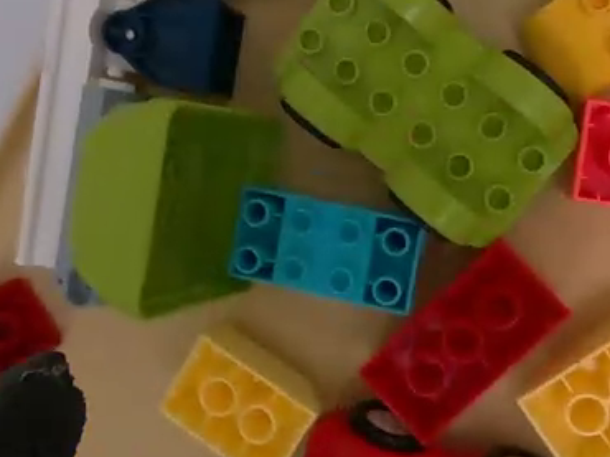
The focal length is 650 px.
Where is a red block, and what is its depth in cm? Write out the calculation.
Pixel: (495, 312)
Opposite edges: (390, 406), (535, 274)
Apparent size = √((535 − 390)² + (406 − 274)²) = 196 px
True size ≈ 6.4 cm
Distance = focal length × true size ÷ apparent size = 650 × 6.4 ÷ 196 = 21.2 cm
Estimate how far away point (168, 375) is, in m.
0.247
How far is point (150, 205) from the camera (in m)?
0.176
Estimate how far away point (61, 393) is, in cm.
9.0
